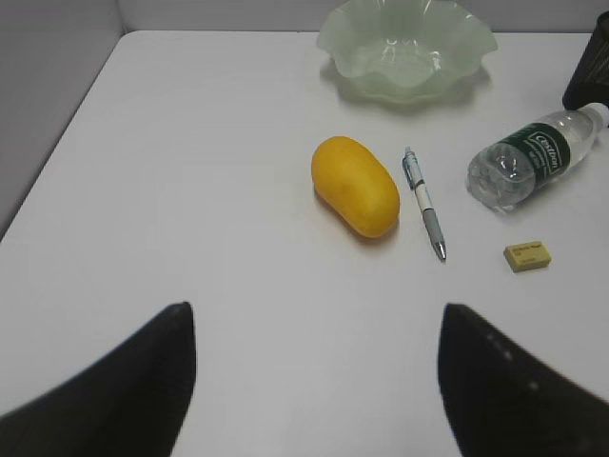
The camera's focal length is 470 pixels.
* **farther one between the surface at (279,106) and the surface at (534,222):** the surface at (279,106)
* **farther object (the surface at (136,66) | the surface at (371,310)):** the surface at (136,66)
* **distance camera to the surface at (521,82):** 60cm
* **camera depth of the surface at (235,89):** 60cm
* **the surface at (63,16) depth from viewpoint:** 54cm
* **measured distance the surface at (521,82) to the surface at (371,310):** 39cm
